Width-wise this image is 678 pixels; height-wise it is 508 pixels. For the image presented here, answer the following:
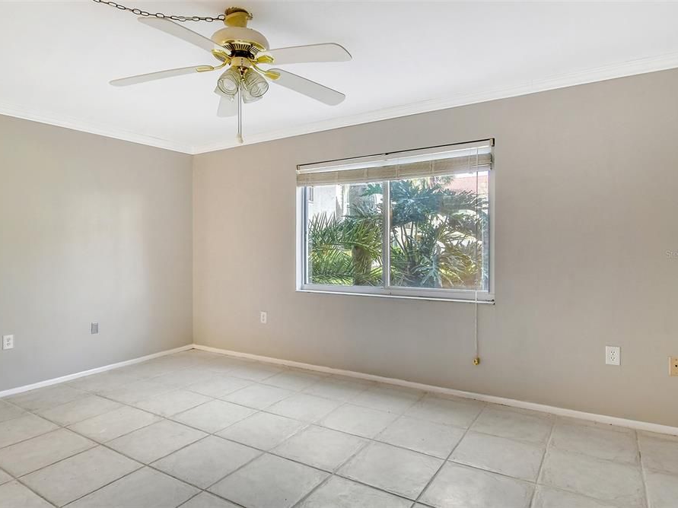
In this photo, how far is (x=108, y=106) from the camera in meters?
3.25

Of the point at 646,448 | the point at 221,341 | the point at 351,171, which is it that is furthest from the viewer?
the point at 221,341

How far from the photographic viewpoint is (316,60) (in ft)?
6.22

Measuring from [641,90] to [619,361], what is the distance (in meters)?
1.68

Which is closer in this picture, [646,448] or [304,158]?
[646,448]

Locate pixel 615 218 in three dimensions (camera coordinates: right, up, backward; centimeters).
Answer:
(173, 22, -272)

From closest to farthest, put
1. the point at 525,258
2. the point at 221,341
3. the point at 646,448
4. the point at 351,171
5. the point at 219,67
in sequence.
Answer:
the point at 219,67
the point at 646,448
the point at 525,258
the point at 351,171
the point at 221,341

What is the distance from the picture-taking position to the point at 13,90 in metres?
2.85

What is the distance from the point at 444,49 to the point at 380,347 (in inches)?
89.3

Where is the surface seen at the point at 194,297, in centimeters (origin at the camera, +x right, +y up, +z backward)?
(-164, -50, -468)

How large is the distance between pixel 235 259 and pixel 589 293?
3.14 metres

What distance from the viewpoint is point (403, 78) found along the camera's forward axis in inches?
111

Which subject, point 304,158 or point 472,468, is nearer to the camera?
point 472,468

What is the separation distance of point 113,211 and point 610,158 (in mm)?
4036

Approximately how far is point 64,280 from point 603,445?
4.12m

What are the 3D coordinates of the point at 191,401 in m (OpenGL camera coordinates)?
(-1.10, -1.10, -3.07)

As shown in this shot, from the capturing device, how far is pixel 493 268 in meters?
3.12

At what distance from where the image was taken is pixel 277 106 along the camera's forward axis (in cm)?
330

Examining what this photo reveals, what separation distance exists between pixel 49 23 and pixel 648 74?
336cm

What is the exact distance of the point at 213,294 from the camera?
14.9 feet

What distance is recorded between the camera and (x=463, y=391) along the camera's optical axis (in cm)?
320

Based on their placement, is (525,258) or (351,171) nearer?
(525,258)

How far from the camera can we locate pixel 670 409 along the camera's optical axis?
102 inches
